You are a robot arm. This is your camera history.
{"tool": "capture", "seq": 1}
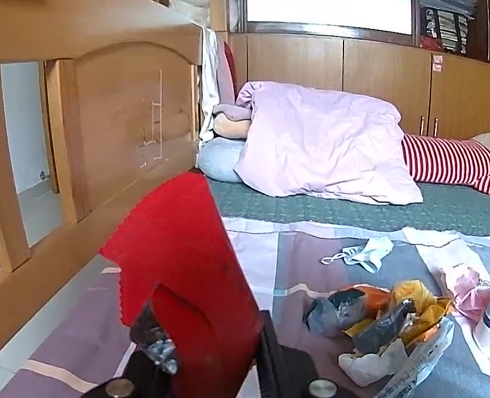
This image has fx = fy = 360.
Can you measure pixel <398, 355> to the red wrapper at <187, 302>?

29.2 centimeters

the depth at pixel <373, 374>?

30.2 centimeters

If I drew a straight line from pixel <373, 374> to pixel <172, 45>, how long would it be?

77.4 centimeters

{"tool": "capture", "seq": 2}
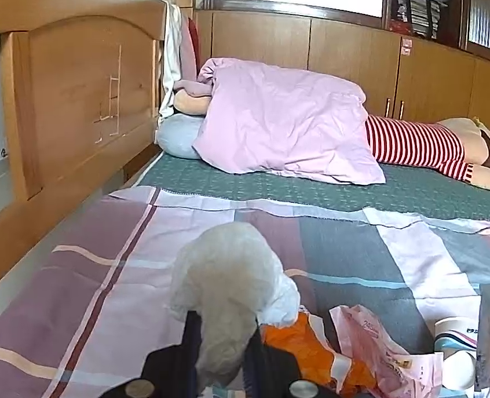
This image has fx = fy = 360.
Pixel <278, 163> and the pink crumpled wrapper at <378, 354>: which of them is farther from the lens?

pixel <278, 163>

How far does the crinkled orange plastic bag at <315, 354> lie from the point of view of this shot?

28.0 centimeters

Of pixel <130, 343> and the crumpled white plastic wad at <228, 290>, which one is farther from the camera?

pixel <130, 343>

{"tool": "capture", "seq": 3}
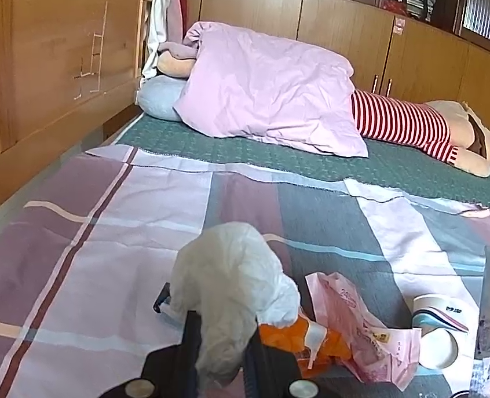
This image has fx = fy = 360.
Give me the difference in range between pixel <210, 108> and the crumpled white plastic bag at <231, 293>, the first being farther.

71.1 centimeters

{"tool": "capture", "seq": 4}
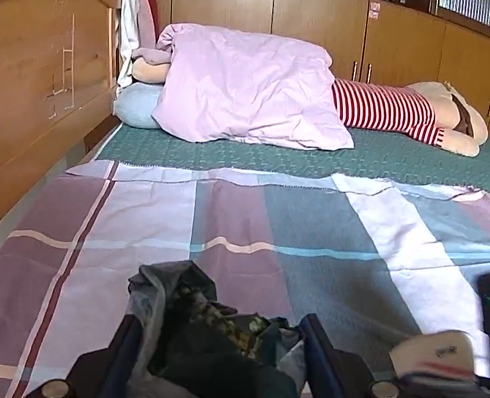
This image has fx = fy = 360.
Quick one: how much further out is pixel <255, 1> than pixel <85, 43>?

52.8 centimeters

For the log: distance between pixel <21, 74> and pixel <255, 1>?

101.9 centimeters

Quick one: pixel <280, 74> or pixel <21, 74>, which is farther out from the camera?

pixel <280, 74>

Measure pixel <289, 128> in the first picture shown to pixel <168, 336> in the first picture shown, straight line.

87.5 centimeters

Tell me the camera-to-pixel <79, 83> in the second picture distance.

53.1 centimeters

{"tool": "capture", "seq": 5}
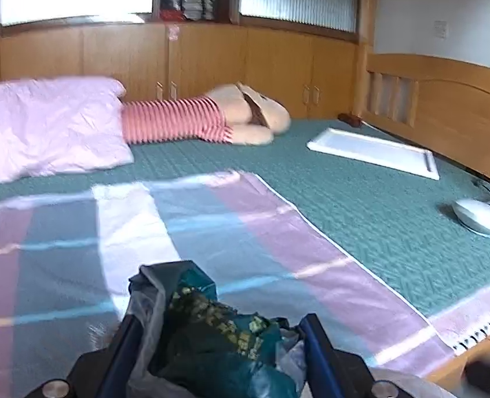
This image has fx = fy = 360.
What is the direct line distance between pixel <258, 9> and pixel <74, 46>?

88.1 centimeters

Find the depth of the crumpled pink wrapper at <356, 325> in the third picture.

29.0 centimeters

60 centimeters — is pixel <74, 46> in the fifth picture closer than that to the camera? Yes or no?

no

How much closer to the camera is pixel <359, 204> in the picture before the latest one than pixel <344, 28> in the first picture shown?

72.2 centimeters

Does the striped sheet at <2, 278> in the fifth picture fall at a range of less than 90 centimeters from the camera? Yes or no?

yes

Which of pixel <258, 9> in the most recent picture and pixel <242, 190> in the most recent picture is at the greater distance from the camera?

pixel <258, 9> in the most recent picture

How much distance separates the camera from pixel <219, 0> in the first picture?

123.8 centimeters

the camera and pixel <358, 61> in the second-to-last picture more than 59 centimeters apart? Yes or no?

yes

